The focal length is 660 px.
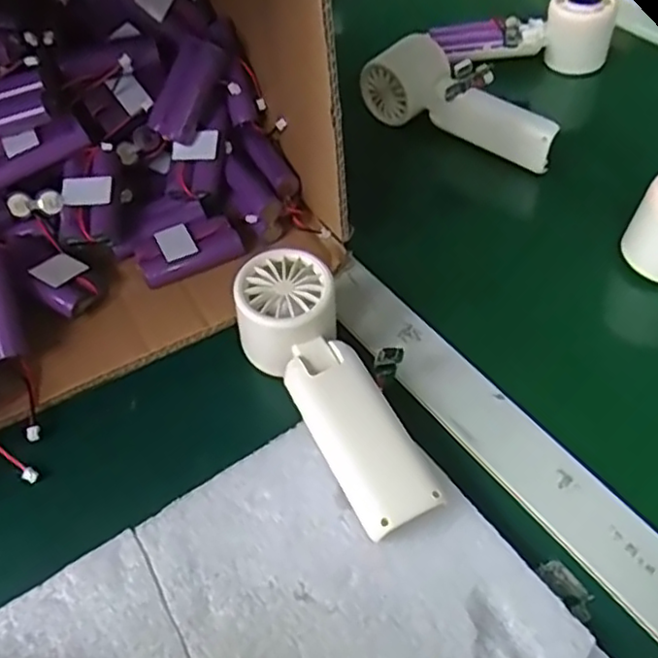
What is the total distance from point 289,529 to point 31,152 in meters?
0.281

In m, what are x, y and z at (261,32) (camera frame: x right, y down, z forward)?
(-0.043, -0.191, 0.432)

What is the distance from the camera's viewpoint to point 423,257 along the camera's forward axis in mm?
575

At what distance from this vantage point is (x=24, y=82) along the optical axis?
1.346ft

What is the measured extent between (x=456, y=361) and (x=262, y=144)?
0.210 metres

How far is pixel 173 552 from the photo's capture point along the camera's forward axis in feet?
1.039

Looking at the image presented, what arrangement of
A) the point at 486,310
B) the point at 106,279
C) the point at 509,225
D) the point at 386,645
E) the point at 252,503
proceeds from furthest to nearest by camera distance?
the point at 486,310
the point at 509,225
the point at 106,279
the point at 252,503
the point at 386,645

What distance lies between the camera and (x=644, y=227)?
1.369 feet

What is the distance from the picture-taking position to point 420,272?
58.3 centimetres

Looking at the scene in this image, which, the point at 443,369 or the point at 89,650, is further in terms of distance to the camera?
the point at 443,369

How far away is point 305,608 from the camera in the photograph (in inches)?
11.74

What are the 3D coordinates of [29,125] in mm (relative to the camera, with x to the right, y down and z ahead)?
(-183, -124, 414)

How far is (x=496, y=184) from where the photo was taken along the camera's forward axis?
0.532 meters

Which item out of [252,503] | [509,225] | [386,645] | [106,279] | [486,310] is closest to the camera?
[386,645]

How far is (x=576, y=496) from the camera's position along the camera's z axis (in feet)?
1.095

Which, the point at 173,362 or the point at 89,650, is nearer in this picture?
the point at 89,650

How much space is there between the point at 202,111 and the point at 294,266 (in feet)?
0.474

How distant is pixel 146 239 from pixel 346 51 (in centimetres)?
40.4

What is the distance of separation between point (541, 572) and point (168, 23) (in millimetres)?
405

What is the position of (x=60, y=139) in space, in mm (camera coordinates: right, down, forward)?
(-167, -118, 421)

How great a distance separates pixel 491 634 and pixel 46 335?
301 mm

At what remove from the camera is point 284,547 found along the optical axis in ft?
1.033

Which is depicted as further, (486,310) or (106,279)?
(486,310)
